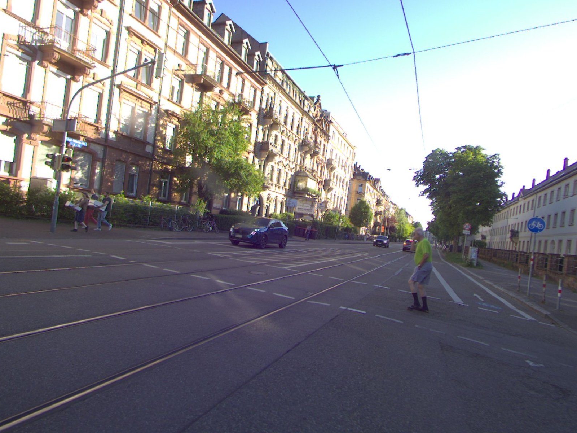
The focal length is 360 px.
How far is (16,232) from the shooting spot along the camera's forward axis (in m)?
13.1

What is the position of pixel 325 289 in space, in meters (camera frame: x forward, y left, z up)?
(9.26, -0.97, -1.84)

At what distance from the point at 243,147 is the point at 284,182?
71.2ft

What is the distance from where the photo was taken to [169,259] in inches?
431

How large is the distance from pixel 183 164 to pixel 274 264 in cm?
1832

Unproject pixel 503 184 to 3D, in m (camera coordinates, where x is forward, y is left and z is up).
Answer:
(32.93, -19.91, 2.85)

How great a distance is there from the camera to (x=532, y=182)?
234 ft

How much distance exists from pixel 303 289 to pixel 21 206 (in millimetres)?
13995

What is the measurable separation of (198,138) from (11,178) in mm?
10186

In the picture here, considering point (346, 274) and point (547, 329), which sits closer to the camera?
point (547, 329)

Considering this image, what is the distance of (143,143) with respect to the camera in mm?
25014

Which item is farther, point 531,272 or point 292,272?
point 531,272

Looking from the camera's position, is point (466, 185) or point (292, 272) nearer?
point (292, 272)

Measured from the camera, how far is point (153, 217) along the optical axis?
20657 millimetres

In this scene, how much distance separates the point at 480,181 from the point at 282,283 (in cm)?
2981

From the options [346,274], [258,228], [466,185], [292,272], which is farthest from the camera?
[466,185]

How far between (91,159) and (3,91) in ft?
17.7

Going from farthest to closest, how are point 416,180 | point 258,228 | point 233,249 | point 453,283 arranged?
point 416,180 > point 258,228 > point 233,249 > point 453,283

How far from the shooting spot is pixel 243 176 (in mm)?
24598

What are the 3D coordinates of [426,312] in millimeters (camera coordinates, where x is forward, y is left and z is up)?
(7647, -2983, -2002)

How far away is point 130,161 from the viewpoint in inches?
944

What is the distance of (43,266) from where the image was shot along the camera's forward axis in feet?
24.5

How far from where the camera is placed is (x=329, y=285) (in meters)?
9.97
